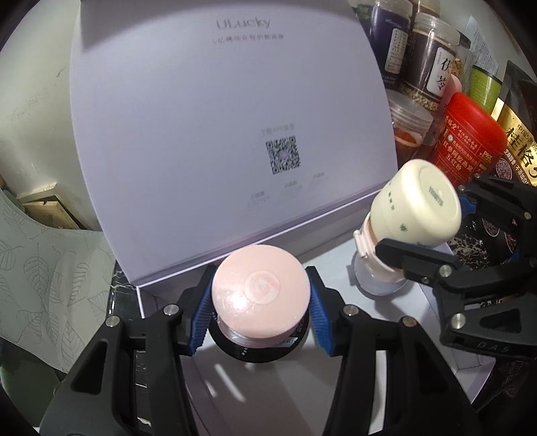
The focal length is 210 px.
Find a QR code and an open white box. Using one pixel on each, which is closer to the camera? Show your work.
QR code: pixel (283, 155), depth ≈ 11.2 cm
Open white box: pixel (336, 265), depth ≈ 16.9 cm
Comparison: 11.2 < 16.9
Answer: QR code
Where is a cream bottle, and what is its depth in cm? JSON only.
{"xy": [418, 208], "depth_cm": 8.1}
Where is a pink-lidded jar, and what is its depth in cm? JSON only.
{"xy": [260, 295], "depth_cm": 9.4}
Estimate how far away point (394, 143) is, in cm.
14.2
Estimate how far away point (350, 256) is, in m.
0.17
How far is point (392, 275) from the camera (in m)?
0.11
